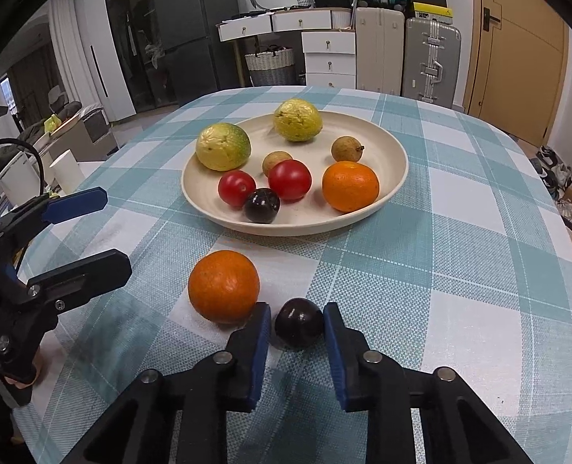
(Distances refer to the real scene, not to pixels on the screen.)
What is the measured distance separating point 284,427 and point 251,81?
7.774ft

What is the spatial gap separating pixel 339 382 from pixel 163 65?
3.045 meters

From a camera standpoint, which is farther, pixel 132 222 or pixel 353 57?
pixel 353 57

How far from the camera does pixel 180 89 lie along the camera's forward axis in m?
2.001

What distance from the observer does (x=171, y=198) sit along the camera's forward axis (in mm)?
235

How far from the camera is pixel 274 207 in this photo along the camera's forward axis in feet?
0.591

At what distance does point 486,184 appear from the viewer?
0.678ft

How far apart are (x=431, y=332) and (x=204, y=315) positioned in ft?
0.434

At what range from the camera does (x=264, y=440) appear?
3.59 inches

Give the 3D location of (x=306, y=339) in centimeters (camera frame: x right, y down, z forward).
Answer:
(1.0, 5.4, 11.4)

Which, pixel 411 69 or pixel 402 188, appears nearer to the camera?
pixel 402 188

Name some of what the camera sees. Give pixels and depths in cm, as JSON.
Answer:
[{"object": "cream plate", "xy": [398, 154], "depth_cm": 20.6}]

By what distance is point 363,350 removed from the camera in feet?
0.264

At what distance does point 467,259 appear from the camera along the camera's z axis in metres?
0.150

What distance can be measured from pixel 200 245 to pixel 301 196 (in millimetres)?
89

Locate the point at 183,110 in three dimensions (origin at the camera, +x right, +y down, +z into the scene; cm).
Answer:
(-23.1, -27.7, 47.1)

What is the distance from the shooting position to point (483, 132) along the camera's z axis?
303 mm

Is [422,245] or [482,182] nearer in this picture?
[422,245]
